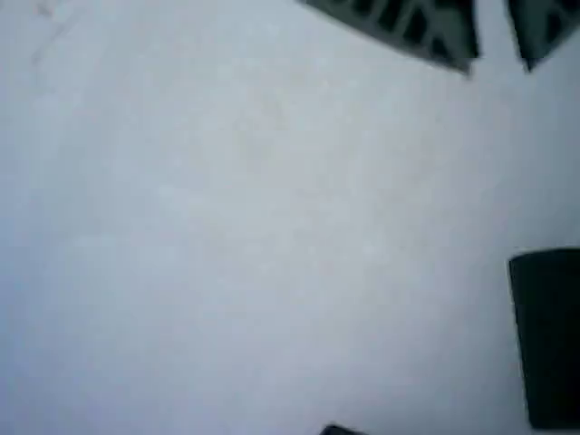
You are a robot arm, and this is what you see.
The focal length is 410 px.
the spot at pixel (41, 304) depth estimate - 23.1 cm
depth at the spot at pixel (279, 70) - 20.3 cm
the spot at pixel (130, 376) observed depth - 24.2 cm
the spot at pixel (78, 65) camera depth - 20.3 cm
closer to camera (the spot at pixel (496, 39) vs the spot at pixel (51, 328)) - The spot at pixel (496, 39)
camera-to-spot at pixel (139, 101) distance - 20.7 cm
